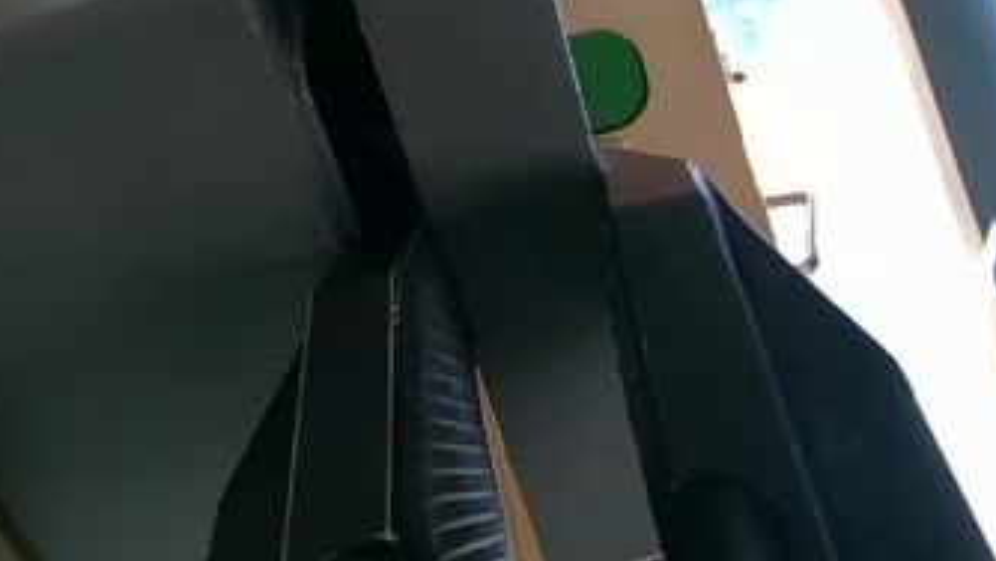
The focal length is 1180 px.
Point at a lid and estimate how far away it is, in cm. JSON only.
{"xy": [466, 162], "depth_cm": 9.4}
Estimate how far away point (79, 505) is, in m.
0.106
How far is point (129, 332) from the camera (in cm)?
9.6
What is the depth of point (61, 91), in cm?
8.6
